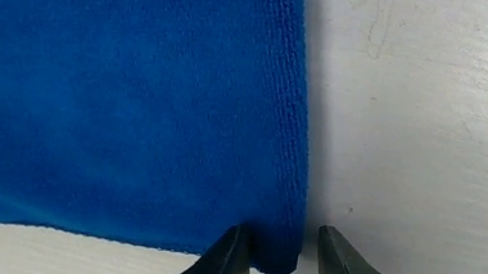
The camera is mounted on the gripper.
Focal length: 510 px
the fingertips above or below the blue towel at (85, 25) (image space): below
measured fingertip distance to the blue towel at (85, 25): 3 inches
